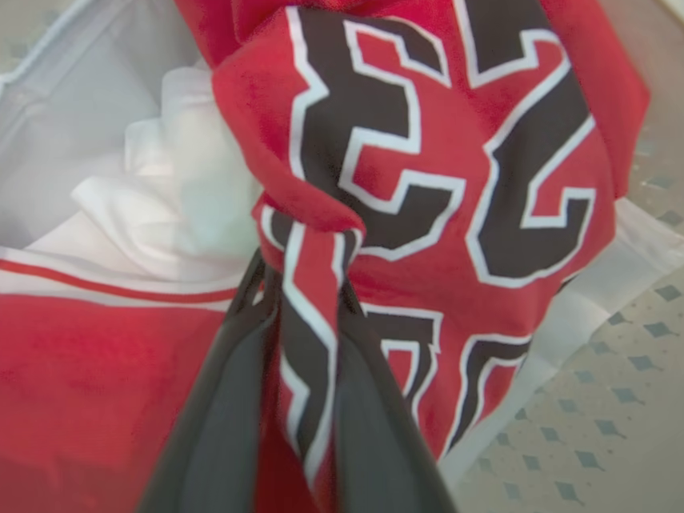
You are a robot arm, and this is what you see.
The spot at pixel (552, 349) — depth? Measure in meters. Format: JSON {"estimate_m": 0.163}
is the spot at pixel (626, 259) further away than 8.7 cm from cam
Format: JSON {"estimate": true}
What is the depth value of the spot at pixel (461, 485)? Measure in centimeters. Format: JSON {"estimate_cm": 16.6}
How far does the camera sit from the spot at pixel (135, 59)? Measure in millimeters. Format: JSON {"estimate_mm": 121}
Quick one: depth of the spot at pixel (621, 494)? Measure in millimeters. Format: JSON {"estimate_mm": 127}
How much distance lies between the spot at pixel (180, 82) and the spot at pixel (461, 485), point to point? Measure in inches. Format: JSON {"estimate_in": 7.4}
